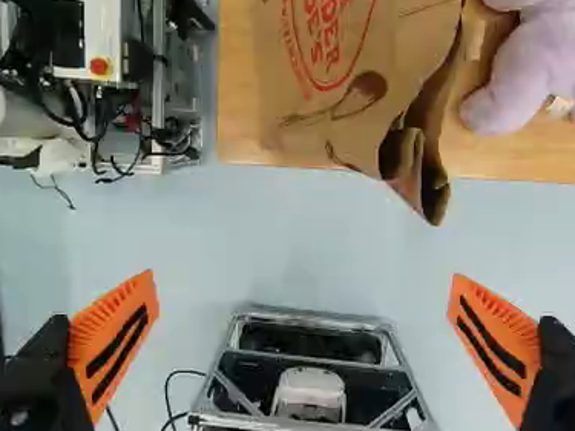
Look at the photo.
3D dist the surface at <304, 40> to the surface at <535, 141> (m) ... 0.367
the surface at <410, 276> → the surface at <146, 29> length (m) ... 1.081
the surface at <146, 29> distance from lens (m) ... 0.760
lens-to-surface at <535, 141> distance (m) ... 0.508
